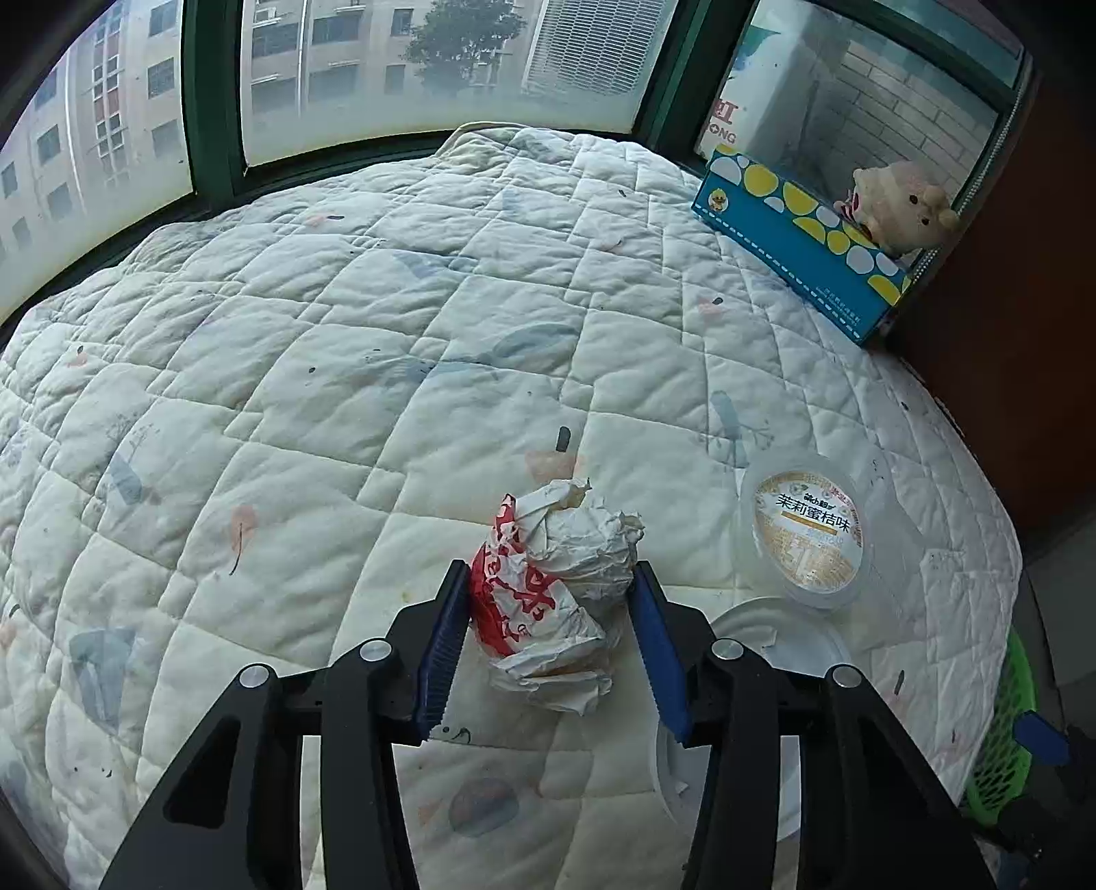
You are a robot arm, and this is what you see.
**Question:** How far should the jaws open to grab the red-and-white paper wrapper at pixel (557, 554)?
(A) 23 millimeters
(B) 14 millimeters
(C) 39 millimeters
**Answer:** (C) 39 millimeters

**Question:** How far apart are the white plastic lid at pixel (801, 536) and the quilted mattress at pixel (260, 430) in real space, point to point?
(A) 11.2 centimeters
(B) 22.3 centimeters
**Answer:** (B) 22.3 centimeters

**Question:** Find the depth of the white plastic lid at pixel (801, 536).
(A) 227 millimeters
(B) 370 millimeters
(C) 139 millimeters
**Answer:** (C) 139 millimeters

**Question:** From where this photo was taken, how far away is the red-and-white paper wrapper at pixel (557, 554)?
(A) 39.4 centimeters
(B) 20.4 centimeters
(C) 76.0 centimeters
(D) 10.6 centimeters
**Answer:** (D) 10.6 centimeters

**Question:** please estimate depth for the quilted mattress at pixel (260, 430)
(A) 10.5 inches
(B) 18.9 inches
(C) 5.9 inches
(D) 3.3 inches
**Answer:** (C) 5.9 inches

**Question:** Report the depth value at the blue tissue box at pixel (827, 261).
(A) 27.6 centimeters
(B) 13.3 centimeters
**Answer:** (A) 27.6 centimeters

